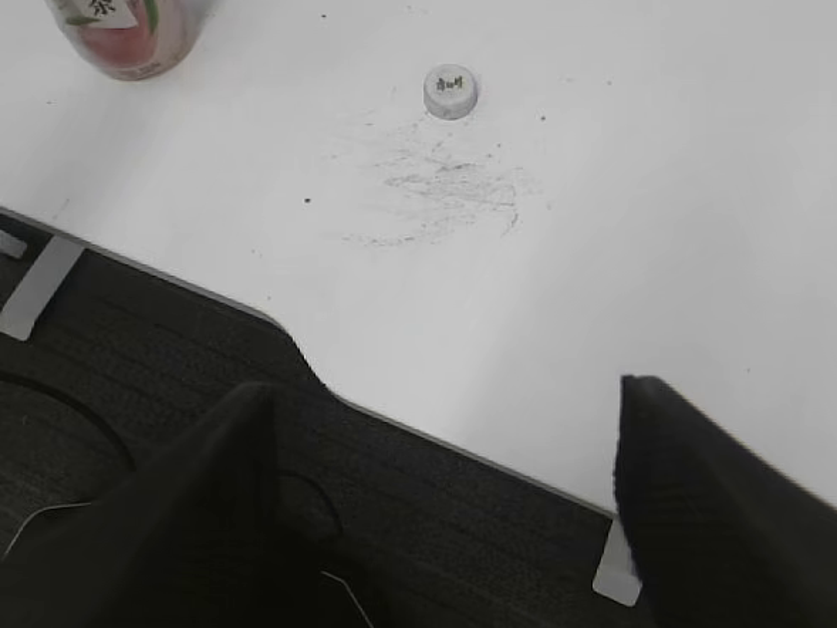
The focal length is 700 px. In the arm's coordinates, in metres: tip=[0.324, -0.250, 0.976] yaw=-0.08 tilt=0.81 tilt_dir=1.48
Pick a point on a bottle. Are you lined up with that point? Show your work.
Bottle: at (124, 22)
Going straight down, the gripper lands at: (438, 551)
Gap right in the picture ≈ -0.165 m
Gap up in the picture ≈ 0.248 m
Picture right, in the arm's axes = (cos(yaw), sin(yaw)) = (cos(-0.08), sin(-0.08)) = (0.997, -0.080)
Picture up, in the arm's axes = (-sin(yaw), cos(yaw)) = (0.080, 0.997)
Move = gap right × picture right + gap up × picture up = -0.165 × (0.997, -0.080) + 0.248 × (0.080, 0.997) = (-0.145, 0.260) m
New position = tip + move = (0.324, -0.250) + (-0.145, 0.260) = (0.179, 0.010) m
Distance to move = √((-0.145)² + 0.260²) = 0.298 m
Lined up (within 0.02 m)? 0.298 ≥ 0.02, so no
